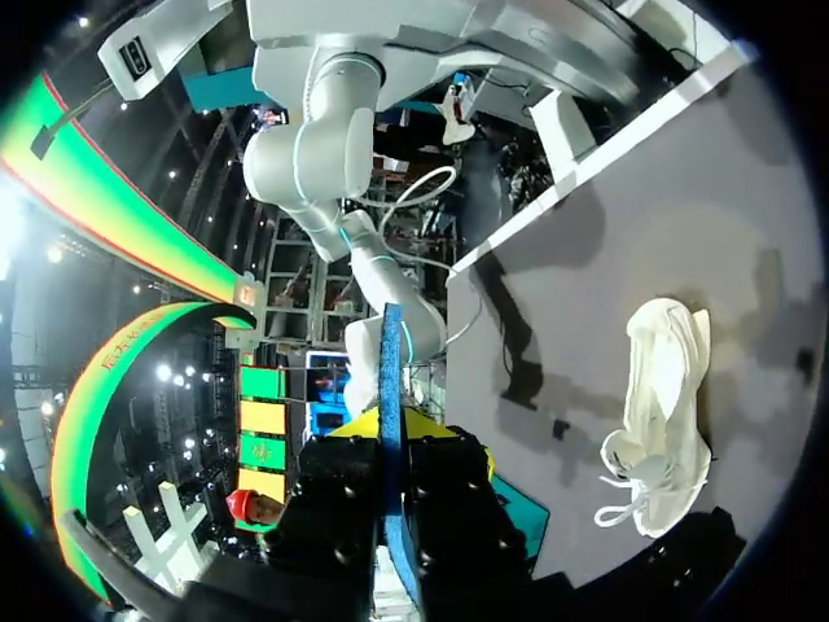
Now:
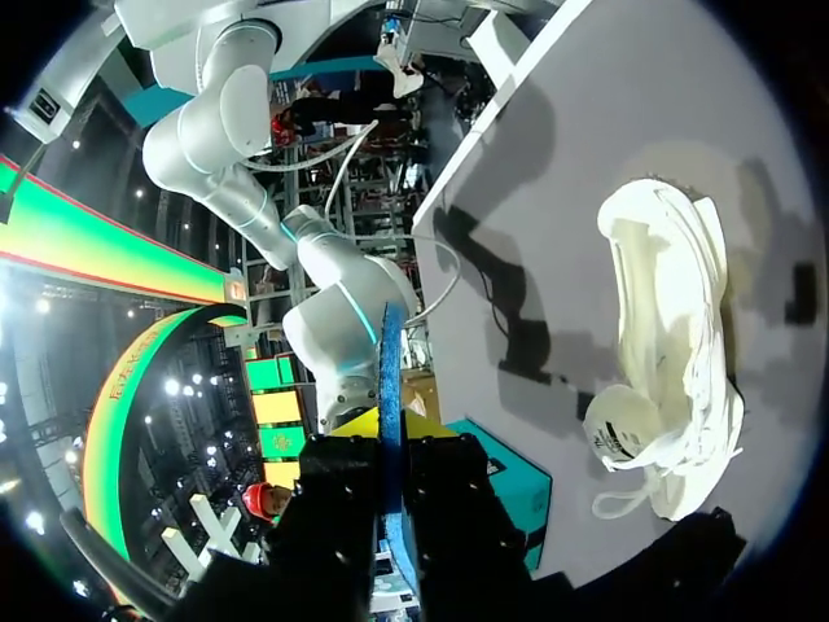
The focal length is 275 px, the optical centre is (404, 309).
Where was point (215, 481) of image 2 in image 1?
[186, 474]
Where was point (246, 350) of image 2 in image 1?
[244, 355]
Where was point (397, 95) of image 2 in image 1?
[445, 142]
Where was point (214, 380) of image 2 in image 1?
[206, 376]
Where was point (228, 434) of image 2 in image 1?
[209, 432]
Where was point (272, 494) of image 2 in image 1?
[258, 502]
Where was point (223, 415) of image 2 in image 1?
[207, 412]
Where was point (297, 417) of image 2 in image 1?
[281, 431]
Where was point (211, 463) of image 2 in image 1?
[187, 455]
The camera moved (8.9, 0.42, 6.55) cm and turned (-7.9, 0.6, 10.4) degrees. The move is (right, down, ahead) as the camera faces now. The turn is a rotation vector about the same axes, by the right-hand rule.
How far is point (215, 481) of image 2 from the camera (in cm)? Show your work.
Match in image 1: (186, 474)
Lens distortion: too large to triangulate
Depth by eye ≈ 418.0 cm
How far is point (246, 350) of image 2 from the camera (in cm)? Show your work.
Match in image 1: (244, 355)
Lens distortion: too large to triangulate
Depth by eye ≈ 598.4 cm
